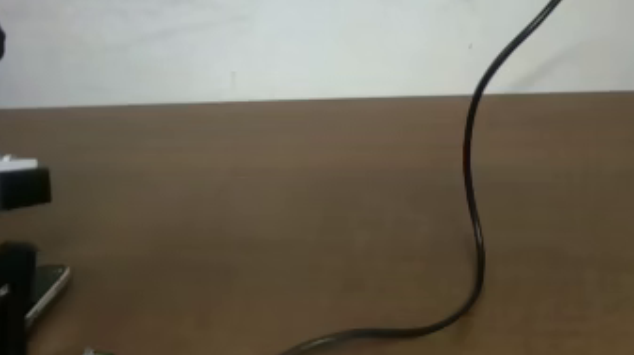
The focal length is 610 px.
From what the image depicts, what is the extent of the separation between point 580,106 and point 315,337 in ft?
1.131

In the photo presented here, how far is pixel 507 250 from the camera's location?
382 mm

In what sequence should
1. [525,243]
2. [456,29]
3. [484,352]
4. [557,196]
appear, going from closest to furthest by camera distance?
[484,352] → [525,243] → [557,196] → [456,29]

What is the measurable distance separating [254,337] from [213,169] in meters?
0.231

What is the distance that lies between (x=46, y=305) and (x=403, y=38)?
38.1 centimetres

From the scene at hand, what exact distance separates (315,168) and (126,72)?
1.030 ft

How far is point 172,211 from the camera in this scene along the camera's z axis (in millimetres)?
515

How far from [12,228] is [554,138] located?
45.3 centimetres

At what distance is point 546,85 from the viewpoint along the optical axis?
575 millimetres

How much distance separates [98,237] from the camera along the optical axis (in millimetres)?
502

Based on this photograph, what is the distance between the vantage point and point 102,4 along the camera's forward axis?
0.701 meters

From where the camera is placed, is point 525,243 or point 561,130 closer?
point 525,243

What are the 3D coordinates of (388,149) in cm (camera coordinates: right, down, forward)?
(6.5, -2.5, 53.8)

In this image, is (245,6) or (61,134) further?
(61,134)

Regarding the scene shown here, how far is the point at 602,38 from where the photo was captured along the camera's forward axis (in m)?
0.534

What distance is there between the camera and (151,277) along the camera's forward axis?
441 mm

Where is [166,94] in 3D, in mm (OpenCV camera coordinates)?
(-167, -95, 734)

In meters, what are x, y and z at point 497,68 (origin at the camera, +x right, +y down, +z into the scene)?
(0.168, -0.101, 0.546)

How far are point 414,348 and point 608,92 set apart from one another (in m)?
0.362

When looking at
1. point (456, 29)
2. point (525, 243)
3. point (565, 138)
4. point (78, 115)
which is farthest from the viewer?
point (78, 115)

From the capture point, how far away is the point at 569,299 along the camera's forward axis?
33.3 cm

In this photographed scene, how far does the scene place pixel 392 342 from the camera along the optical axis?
13.24 inches

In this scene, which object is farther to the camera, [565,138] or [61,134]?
[61,134]
